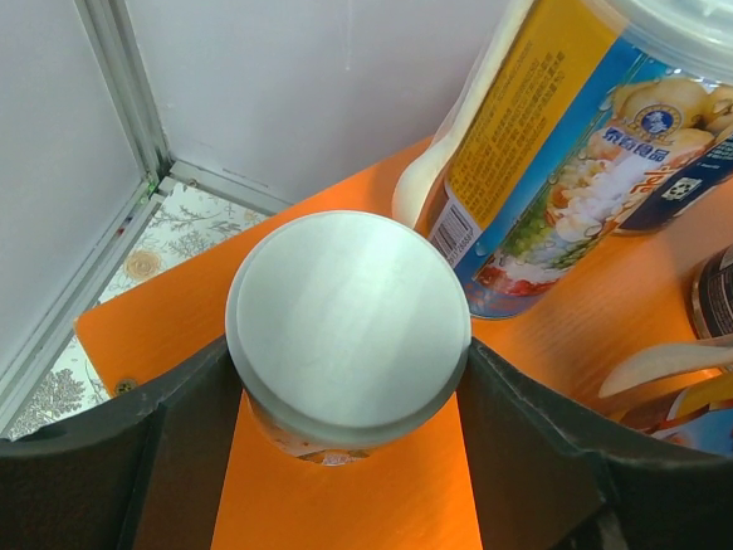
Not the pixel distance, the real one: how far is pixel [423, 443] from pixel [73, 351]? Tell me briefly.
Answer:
approx 46.1 centimeters
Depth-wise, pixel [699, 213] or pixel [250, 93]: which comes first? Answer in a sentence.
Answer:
Pixel [699, 213] is closer to the camera.
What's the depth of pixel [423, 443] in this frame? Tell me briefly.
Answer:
About 18.9 centimeters.
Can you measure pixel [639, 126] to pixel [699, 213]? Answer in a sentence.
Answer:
It comes to 19.5 centimeters.
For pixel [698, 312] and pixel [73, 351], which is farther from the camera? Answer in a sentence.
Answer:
Pixel [73, 351] is the more distant one.
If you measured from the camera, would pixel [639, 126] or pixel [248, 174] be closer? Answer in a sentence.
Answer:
That's pixel [639, 126].
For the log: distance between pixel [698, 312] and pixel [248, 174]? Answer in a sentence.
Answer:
I'd say 51.5 centimeters.
